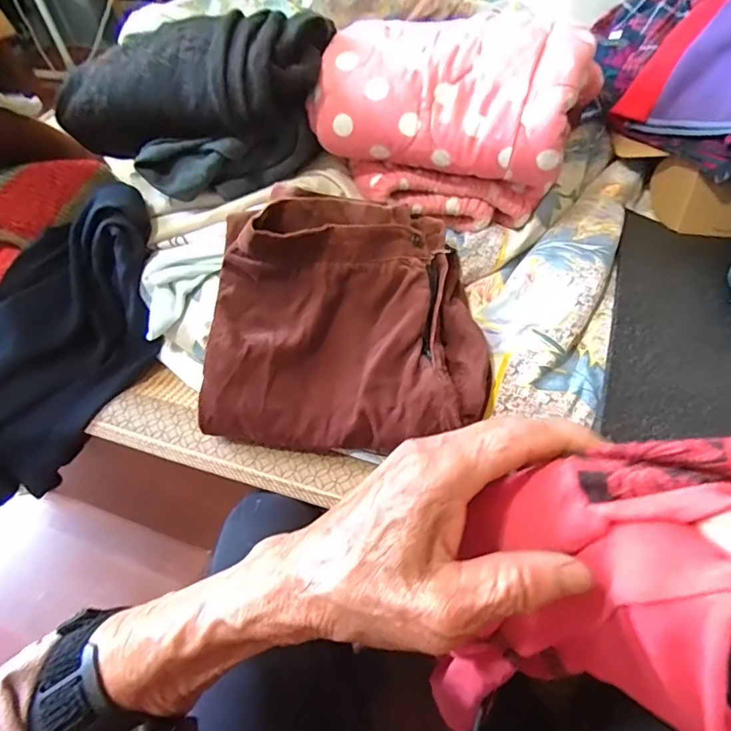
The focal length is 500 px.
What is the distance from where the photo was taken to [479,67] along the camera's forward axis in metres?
0.470

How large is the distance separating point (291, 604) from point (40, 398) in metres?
0.443

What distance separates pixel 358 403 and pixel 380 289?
0.115 meters

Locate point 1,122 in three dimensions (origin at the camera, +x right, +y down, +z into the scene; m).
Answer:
(-0.416, -0.278, 0.575)

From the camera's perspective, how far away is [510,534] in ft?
0.670

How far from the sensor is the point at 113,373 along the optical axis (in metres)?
0.531

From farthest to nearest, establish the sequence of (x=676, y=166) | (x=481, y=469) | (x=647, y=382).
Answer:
(x=676, y=166)
(x=647, y=382)
(x=481, y=469)

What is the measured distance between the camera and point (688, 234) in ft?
1.869

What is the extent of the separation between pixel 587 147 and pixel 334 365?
43.2 centimetres

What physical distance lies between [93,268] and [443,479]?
18.13 inches

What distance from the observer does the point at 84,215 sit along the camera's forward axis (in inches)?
19.16

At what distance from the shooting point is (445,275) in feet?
1.580

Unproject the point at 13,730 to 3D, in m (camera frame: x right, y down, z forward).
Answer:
(-0.146, 0.151, 0.209)

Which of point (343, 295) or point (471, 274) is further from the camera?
point (471, 274)

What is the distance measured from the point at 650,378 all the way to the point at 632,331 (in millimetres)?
48

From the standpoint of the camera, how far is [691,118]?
1.769ft

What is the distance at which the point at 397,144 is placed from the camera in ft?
1.606

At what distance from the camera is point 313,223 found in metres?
0.464

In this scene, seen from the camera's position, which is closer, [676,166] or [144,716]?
[144,716]

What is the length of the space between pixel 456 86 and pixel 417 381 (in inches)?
11.04

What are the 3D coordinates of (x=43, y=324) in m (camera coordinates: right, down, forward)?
(-0.324, -0.041, 0.506)

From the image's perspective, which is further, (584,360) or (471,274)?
(471,274)

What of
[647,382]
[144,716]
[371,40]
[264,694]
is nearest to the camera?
[144,716]
